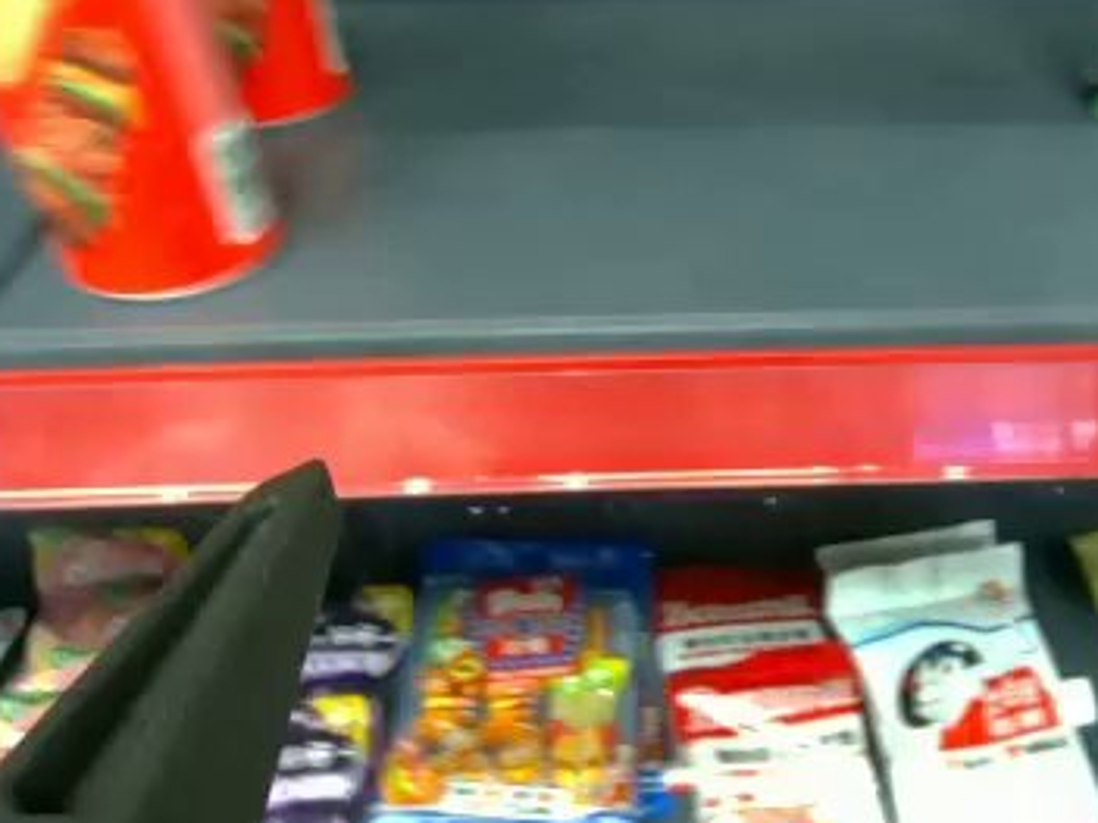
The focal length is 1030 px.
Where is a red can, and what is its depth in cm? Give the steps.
Location: (82, 42)
Edge pixels: (11, 154), (225, 56)
Span in the image = sqrt((225 - 11)^2 + (154 - 56)^2) = 235 px
Actual span ≈ 6.6 cm
Distance from the camera = focal length * actual span / span in the image = 1030 * 6.6 / 235 = 28.9 cm
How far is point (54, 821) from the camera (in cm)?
7.7
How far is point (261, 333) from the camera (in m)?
0.302
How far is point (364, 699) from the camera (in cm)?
67.8
